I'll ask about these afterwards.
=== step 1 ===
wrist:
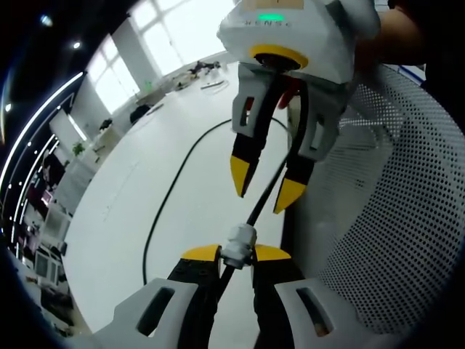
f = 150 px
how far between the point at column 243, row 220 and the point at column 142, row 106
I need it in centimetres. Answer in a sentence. I'd say 160.1 cm.
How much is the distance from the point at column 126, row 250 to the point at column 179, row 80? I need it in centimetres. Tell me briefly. Looks like 144.9 cm.
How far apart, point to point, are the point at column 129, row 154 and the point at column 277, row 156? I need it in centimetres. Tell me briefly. Estimated: 70.3 cm.
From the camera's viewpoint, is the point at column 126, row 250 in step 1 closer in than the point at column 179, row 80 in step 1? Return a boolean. true
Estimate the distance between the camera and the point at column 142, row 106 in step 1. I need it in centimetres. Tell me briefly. Maybe 125.7 cm.
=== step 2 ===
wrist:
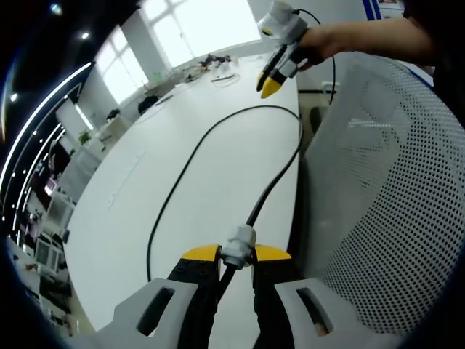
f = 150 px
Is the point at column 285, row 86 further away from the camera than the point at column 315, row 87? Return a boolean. false
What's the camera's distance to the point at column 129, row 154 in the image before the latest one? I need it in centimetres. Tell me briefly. Roughly 64.2 cm from the viewpoint.
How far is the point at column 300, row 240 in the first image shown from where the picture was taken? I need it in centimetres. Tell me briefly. 20.6 cm from the camera.
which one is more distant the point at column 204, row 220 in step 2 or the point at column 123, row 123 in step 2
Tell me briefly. Farther: the point at column 123, row 123 in step 2
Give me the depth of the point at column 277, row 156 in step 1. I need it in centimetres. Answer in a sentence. It's 32.5 cm away.
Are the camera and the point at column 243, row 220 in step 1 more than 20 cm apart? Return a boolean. true
